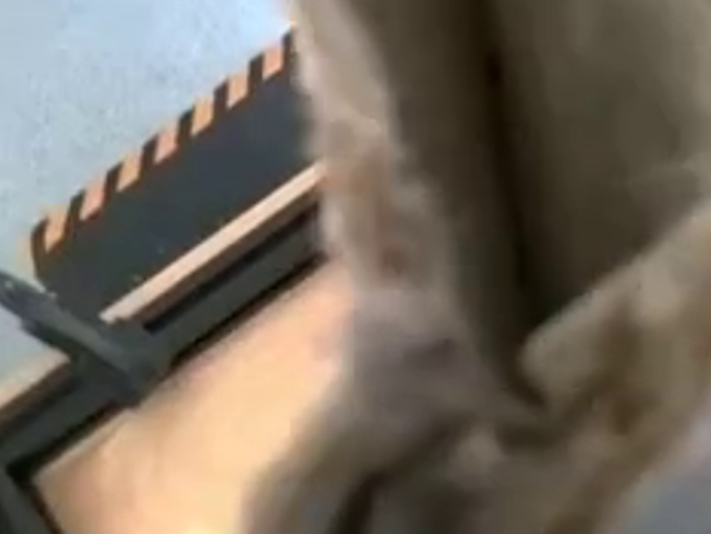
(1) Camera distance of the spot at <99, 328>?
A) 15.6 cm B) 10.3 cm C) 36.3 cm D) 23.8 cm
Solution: C) 36.3 cm
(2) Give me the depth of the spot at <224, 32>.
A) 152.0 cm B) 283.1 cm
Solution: A) 152.0 cm
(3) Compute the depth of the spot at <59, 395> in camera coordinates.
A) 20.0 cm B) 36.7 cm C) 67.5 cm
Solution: B) 36.7 cm
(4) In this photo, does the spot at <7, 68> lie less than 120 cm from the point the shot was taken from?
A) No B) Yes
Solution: A) No
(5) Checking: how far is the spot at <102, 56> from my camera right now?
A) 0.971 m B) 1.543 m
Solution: B) 1.543 m
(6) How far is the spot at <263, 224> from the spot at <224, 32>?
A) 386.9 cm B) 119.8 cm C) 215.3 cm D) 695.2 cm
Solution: B) 119.8 cm
